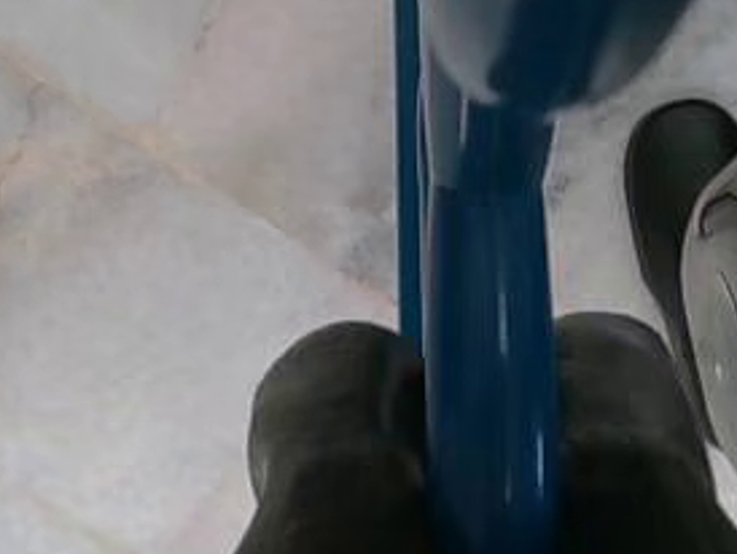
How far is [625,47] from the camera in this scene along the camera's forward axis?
0.244 ft

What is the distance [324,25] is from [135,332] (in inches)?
8.41

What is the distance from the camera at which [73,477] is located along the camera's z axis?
2.161ft

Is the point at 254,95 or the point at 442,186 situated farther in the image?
the point at 254,95

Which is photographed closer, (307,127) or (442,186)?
(442,186)

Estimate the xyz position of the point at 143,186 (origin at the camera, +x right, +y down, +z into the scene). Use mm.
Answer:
(-129, -51, 627)

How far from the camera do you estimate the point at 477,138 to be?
0.070m

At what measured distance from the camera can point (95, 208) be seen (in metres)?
0.633

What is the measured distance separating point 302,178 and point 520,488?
0.555m

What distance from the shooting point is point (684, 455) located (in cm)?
7.5

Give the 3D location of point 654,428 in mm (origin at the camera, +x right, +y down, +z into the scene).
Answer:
(21, 11, 77)

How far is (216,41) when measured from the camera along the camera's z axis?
1.975 feet

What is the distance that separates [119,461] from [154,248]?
13.3 centimetres

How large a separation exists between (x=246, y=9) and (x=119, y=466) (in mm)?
281

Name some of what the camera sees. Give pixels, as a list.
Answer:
- blue hanger (490, 313)

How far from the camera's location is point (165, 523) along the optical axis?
2.152 feet

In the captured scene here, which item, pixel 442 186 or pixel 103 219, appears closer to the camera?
pixel 442 186

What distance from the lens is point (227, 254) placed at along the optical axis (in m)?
0.633
